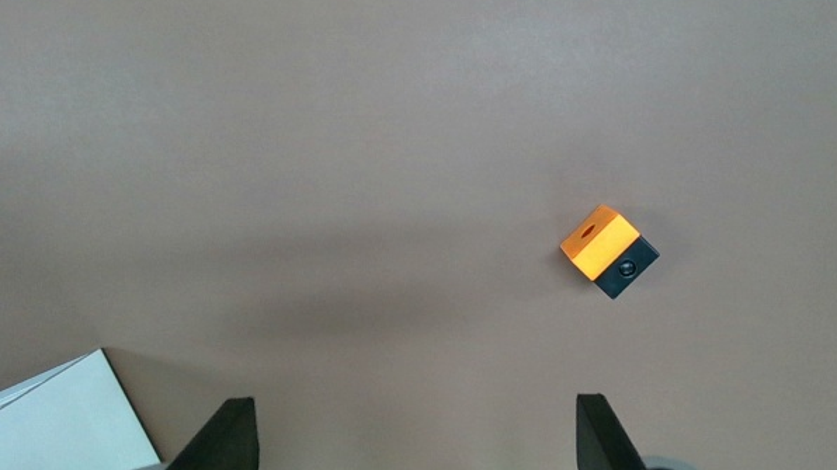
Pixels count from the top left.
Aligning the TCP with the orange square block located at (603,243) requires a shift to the right.
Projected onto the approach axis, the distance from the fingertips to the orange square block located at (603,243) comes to 40.9 centimeters.
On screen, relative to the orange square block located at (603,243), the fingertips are lower.
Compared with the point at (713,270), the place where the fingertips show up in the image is lower.
